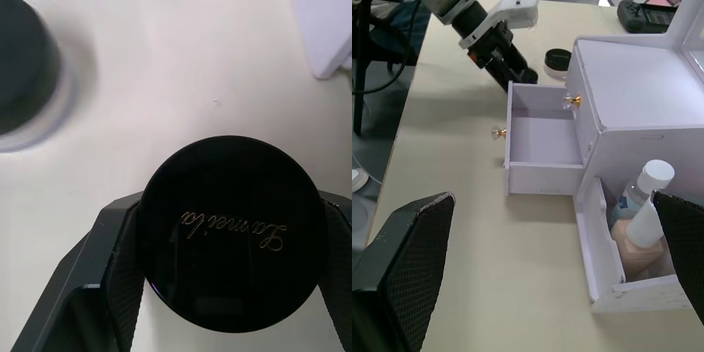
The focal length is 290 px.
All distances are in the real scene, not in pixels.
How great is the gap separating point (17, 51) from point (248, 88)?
8.9 centimetres

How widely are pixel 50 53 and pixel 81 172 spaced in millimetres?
45

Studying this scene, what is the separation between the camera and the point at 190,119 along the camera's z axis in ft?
0.41

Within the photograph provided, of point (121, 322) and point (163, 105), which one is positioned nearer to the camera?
point (121, 322)

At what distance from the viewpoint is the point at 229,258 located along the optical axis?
0.07m

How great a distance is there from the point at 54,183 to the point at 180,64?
0.07 m

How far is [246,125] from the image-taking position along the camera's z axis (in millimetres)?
122

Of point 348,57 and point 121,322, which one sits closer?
point 121,322

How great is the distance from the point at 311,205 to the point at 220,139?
2.9 centimetres

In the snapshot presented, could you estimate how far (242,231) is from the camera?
0.07 meters

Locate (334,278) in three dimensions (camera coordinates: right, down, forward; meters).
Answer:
(0.040, 0.026, 0.070)

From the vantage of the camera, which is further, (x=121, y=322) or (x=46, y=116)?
(x=46, y=116)

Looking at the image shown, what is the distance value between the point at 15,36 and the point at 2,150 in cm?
4.3

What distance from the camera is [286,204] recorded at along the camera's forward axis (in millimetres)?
71

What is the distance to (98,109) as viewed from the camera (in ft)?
0.41

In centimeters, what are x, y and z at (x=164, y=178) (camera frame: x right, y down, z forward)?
(-0.3, 0.0, 7.5)

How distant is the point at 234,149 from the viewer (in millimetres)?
75

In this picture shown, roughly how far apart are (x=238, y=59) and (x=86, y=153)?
7.9 centimetres

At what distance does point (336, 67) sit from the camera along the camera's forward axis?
113 millimetres

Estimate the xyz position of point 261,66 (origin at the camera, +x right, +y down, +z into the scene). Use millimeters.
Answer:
(39, -50, 129)

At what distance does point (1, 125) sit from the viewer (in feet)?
0.34
